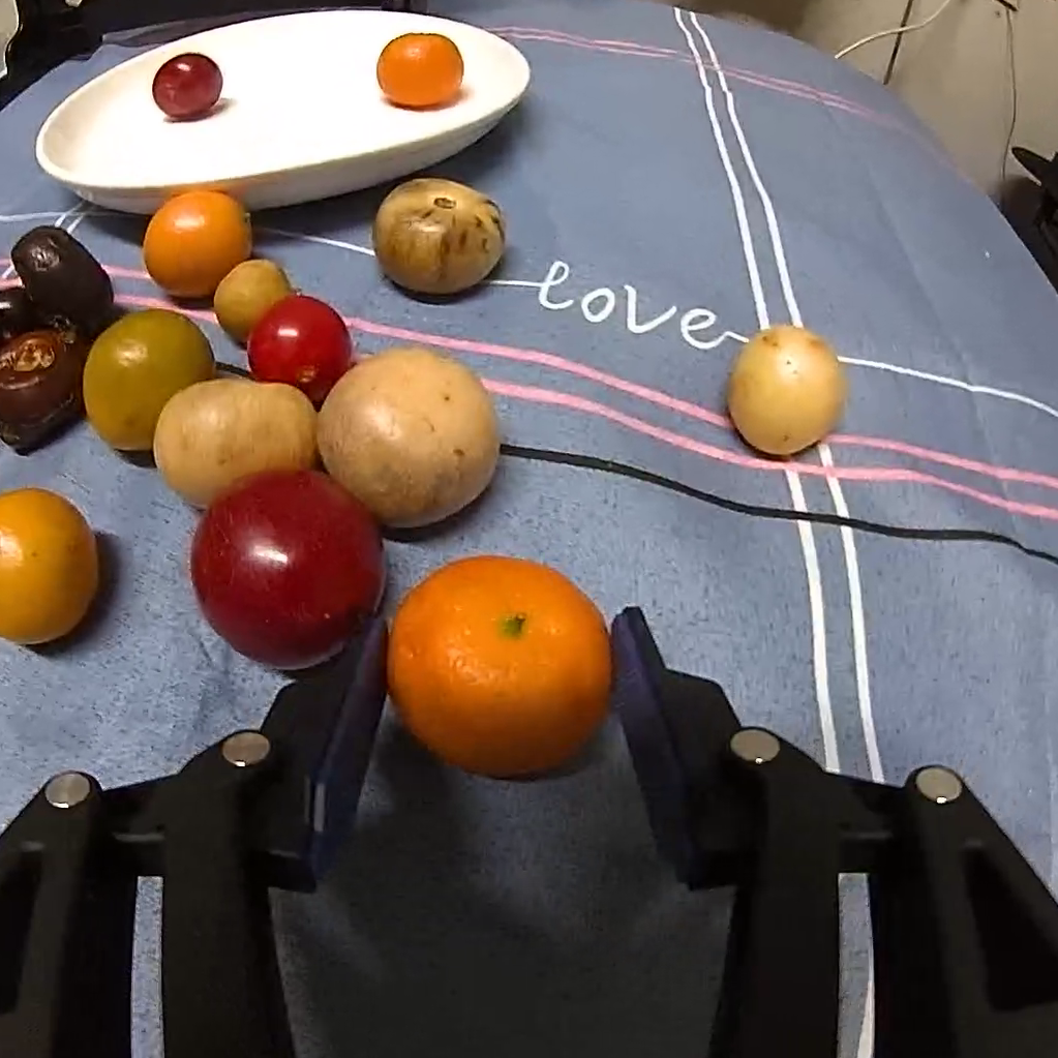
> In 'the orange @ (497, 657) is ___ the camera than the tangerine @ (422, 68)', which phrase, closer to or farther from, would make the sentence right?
Closer to.
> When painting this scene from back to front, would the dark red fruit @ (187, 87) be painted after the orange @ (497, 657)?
No.
